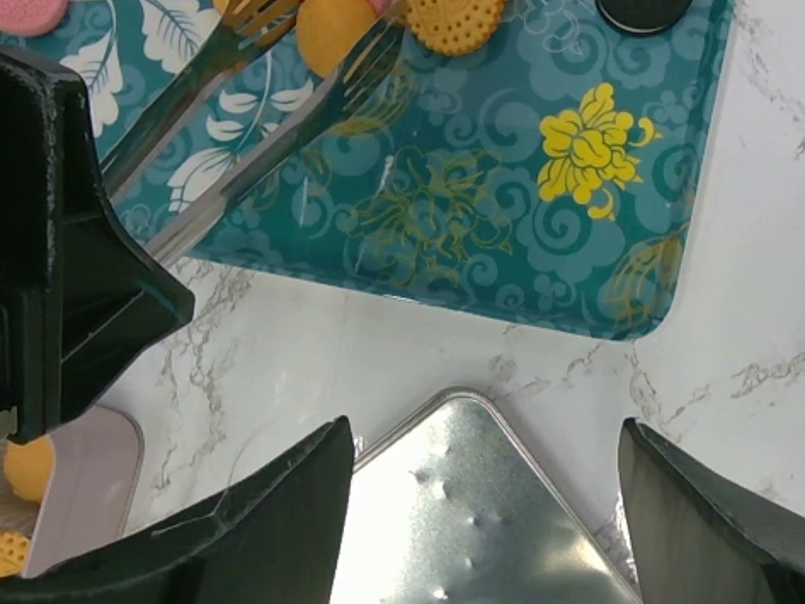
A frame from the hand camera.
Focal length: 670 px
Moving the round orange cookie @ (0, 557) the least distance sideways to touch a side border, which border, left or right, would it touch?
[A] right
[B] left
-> B
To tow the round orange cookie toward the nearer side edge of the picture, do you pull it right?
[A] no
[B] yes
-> A
